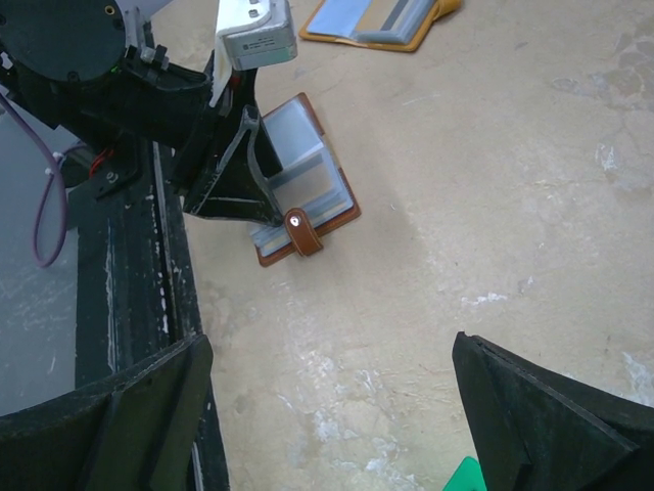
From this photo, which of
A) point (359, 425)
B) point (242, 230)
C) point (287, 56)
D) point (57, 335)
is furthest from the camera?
point (57, 335)

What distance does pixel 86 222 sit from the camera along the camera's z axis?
1.787ft

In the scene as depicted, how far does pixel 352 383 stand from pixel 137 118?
0.238 m

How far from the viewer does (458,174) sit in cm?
36.3

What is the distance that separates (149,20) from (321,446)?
2.314 feet

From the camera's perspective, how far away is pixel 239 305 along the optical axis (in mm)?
401

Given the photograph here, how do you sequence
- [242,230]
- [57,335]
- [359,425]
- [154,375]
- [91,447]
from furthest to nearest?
[57,335]
[242,230]
[359,425]
[154,375]
[91,447]

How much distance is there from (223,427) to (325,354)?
10.3 cm

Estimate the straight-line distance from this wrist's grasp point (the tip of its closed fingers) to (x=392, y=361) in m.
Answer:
0.186

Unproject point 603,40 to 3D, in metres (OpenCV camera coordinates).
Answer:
(0.229, -0.170, 0.360)

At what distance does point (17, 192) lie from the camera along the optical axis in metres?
0.647

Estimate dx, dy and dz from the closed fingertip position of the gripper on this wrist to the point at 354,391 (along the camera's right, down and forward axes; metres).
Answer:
(0.019, 0.069, 0.177)

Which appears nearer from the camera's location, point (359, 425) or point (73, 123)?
point (359, 425)

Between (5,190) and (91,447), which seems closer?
(91,447)

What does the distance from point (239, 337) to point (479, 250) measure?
21.3 cm

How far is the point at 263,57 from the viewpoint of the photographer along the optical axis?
0.279 metres

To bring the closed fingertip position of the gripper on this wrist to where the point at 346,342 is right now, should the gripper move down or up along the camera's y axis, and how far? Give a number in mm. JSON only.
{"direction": "down", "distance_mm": 37}

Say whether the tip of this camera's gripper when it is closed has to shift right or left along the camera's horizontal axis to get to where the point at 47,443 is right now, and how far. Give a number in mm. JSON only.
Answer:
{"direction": "left", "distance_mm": 43}

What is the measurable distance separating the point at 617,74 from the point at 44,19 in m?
0.390

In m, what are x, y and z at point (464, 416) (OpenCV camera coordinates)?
(0.090, 0.112, 0.285)

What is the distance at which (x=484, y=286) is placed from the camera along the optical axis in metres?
0.315

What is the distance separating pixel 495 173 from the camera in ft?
1.147

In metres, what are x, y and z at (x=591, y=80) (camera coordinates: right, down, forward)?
(0.212, -0.133, 0.349)

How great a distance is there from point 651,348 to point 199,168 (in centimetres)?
31.7

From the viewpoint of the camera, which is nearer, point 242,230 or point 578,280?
point 578,280

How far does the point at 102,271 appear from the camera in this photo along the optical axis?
491 mm

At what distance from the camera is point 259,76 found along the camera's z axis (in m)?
0.536
